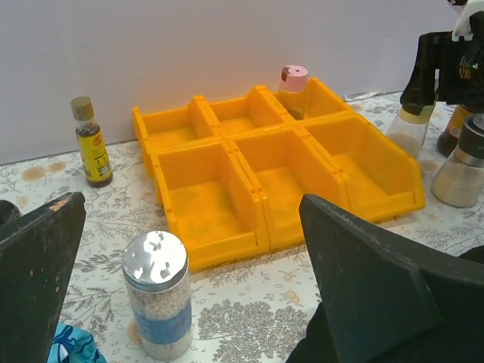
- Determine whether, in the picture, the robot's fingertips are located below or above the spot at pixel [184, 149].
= below
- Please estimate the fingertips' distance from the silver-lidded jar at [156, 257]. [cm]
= 18.8
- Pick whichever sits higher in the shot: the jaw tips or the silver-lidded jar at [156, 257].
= the jaw tips
